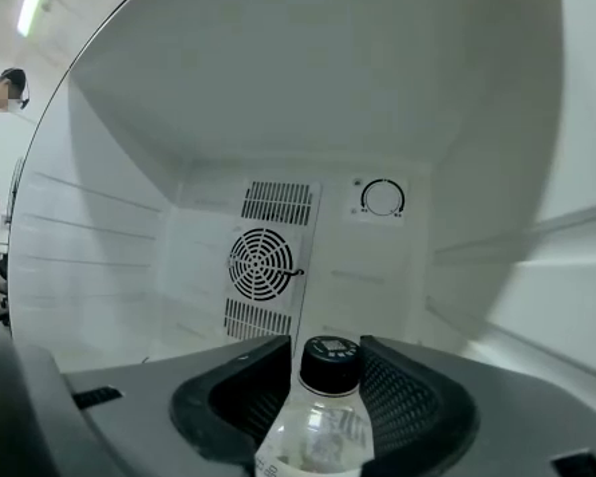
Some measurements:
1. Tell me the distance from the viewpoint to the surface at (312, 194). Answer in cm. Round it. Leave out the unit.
23
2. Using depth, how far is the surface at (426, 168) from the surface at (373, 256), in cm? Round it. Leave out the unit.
11
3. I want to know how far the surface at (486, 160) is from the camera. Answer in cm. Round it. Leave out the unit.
8
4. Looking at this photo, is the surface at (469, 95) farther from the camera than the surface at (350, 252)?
No
